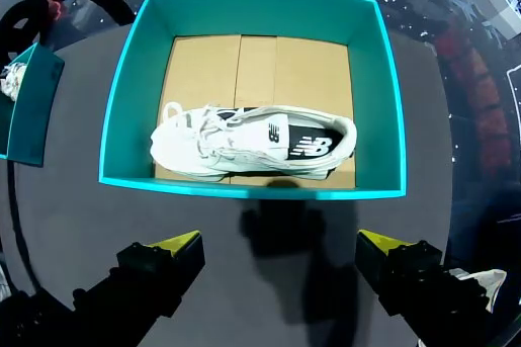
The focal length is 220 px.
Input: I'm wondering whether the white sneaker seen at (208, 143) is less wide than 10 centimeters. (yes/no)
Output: Yes.
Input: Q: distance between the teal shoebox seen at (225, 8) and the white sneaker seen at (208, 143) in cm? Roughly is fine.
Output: Looks like 23 centimeters.
